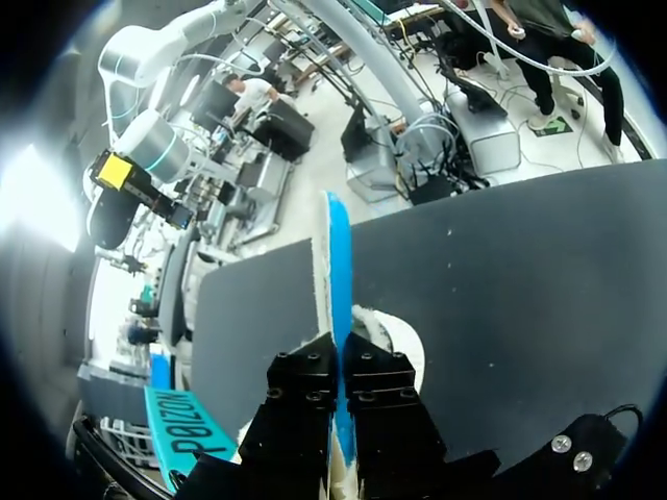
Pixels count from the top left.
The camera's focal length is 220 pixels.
dist the point at x=445, y=347 to the point at x=188, y=336, in m? Digits only. 1.287
I need to know which is nearer the camera, the point at x=422, y=142 or the point at x=445, y=347. point at x=445, y=347
Camera-to-point at x=427, y=186 range, in m? Digits only. 0.886
Please tell me the depth of the point at x=410, y=166 as seen from the camera. [m] Digits only. 0.831
Between the point at x=427, y=186 and the point at x=508, y=130, what's the distance, in m? Digits only. 0.450
